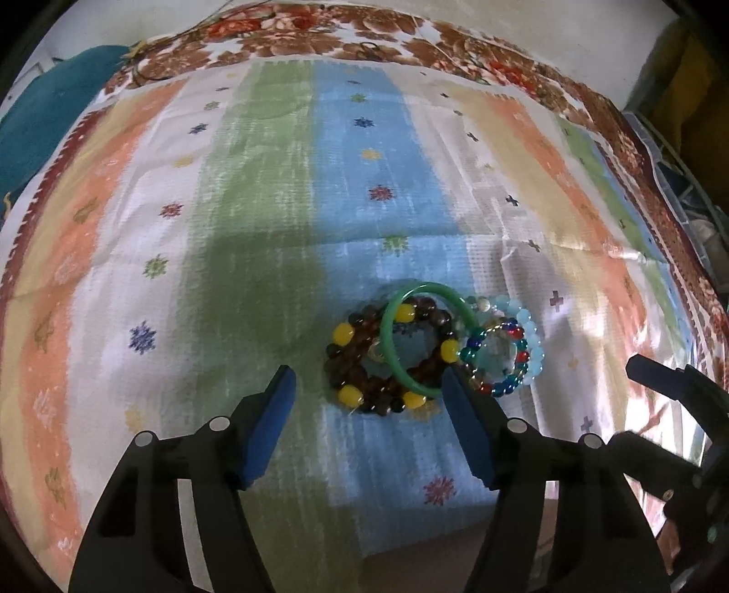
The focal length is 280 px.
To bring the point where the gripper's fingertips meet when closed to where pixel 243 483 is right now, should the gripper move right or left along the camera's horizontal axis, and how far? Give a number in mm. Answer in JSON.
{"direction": "left", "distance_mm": 34}

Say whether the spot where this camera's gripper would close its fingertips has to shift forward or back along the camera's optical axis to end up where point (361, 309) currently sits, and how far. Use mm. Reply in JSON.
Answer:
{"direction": "forward", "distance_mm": 54}

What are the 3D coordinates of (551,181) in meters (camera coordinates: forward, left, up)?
(0.302, -0.253, 0.166)

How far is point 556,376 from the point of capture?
18.4 centimetres

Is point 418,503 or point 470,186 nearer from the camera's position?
point 418,503

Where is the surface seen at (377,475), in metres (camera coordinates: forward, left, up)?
(0.143, -0.005, -0.103)

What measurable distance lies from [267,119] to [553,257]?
0.335 metres

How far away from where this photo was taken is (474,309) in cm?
19.1

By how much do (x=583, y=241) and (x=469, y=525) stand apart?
31.9cm

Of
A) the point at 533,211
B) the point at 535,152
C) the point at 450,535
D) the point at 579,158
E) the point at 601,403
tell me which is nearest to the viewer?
the point at 450,535

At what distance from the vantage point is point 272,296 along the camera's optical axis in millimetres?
178

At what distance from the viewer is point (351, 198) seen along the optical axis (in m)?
0.220

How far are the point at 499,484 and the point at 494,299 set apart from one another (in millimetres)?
162

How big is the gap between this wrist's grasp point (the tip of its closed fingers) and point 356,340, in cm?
4.4

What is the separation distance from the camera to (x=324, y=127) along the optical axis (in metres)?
0.255

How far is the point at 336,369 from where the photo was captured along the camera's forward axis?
0.165 meters

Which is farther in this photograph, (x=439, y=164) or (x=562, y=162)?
(x=562, y=162)

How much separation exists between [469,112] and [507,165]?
0.124 m

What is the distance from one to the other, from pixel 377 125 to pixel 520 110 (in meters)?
0.368

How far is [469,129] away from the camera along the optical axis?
30.5 cm

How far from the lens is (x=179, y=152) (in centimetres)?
21.1

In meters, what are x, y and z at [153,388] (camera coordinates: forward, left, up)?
(0.133, 0.137, -0.055)

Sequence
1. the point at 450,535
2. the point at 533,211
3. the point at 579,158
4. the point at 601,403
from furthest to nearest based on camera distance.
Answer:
the point at 579,158 > the point at 533,211 > the point at 601,403 > the point at 450,535

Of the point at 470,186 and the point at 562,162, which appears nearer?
the point at 470,186

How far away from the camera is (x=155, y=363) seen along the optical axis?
0.140m

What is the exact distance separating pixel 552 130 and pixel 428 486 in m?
0.626

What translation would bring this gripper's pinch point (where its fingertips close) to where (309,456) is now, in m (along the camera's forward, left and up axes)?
(0.010, 0.034, -0.054)
